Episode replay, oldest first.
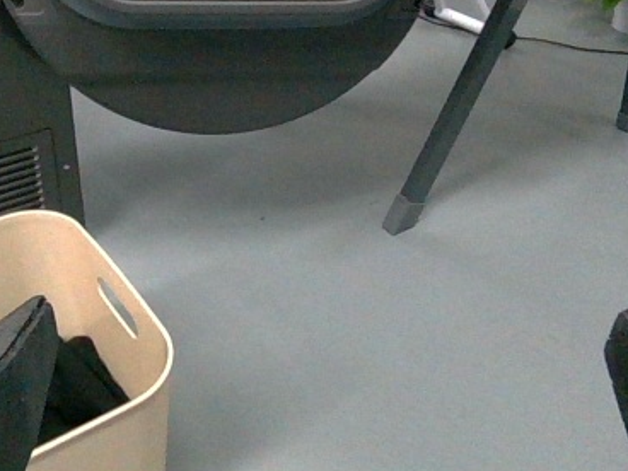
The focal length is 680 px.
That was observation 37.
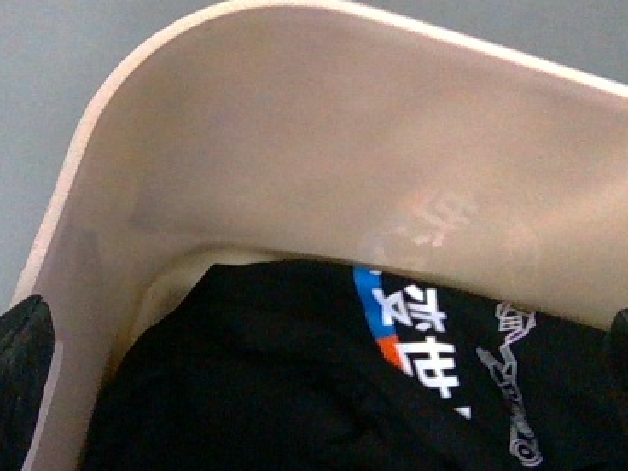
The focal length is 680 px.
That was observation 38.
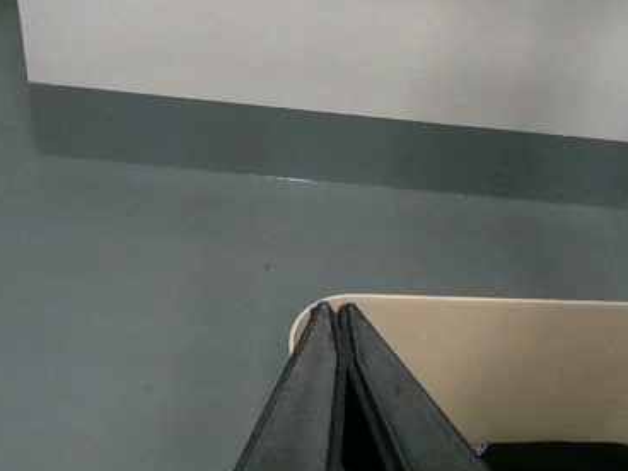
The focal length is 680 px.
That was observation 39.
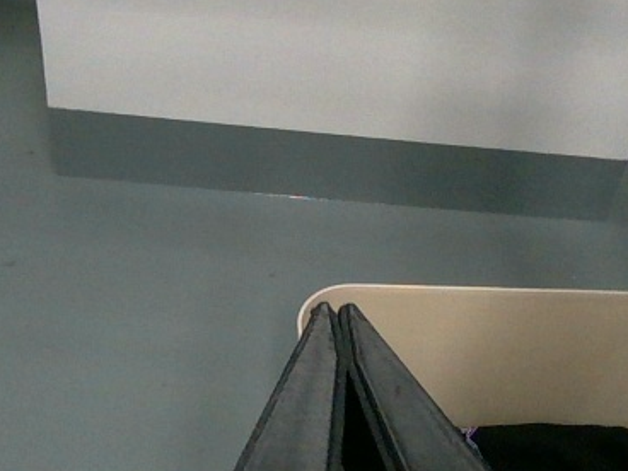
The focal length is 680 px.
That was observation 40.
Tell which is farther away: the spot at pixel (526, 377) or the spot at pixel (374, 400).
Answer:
The spot at pixel (526, 377)
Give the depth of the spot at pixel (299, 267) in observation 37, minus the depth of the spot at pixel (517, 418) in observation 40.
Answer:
12.6 inches
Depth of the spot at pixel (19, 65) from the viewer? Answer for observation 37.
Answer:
29.1 inches
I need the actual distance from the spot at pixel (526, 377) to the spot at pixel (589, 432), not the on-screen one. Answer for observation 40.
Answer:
3.2 inches
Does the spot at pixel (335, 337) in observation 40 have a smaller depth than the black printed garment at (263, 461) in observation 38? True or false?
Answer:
True
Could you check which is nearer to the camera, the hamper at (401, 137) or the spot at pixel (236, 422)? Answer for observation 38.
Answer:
The hamper at (401, 137)
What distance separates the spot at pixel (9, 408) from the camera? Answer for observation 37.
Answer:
3.3 inches
